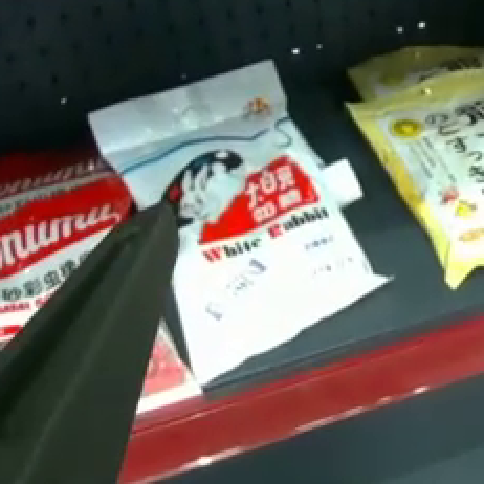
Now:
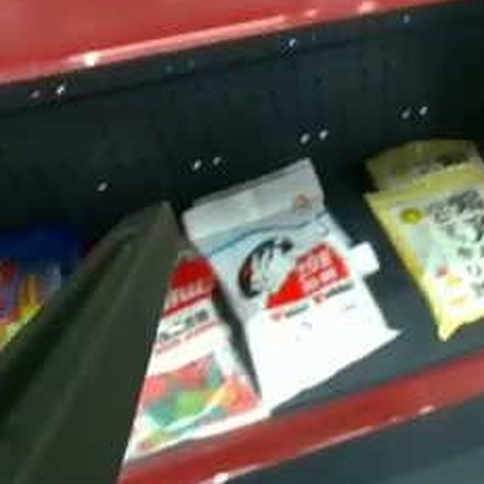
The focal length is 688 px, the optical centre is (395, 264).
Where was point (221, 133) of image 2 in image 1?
[149, 16]
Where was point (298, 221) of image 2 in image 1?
[251, 130]
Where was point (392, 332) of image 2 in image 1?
[379, 277]
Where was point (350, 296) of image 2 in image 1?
[321, 227]
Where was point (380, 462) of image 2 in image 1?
[370, 460]
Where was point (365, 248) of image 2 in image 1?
[343, 167]
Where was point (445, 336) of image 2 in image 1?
[454, 283]
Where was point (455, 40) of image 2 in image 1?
out of view
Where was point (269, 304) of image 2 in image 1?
[204, 238]
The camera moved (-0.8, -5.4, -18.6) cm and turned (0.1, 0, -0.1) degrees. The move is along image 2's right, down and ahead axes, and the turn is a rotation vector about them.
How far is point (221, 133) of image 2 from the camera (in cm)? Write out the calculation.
Same point in image 1: (149, 16)
Lens distortion: small
Corrected for the turn = (149, 16) rotated by (-0.1, 0, 0.1) degrees = (150, 17)
Parallax in y = 17 - 133 = -116 px
Pixels from centre = 17 - 264 = -247 px
Depth = (focal length * move down - pixels from centre * move ahead) / parallax = (688 * (-5.4) - (-247) * (-18.6)) / (-116) = (-3715.2 - 4594.2) / (-116) = -8309.4 / (-116) = 71.6 cm
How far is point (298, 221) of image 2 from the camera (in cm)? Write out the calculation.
Same point in image 1: (251, 130)
Lens distortion: small
Corrected for the turn = (251, 130) rotated by (-0.1, 0, 0.1) degrees = (251, 131)
Parallax in y = 131 - 221 = -90 px
Pixels from centre = 131 - 264 = -133 px
Depth = (focal length * move down - pixels from centre * move ahead) / parallax = (688 * (-5.4) - (-133) * (-18.6)) / (-90) = (-3715.2 - 2473.8) / (-90) = -6189 / (-90) = 68.8 cm
